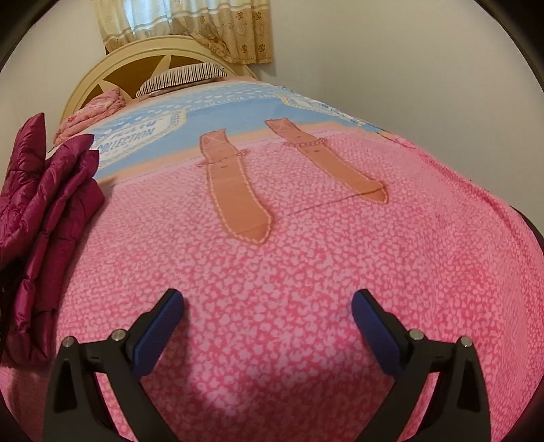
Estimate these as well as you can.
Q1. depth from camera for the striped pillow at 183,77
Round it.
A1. 103 cm

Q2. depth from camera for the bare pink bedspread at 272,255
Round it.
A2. 13 cm

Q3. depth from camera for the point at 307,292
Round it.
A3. 11 cm

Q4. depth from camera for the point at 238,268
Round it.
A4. 13 cm

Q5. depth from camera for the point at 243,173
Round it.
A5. 21 cm

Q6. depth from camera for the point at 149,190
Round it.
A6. 21 cm

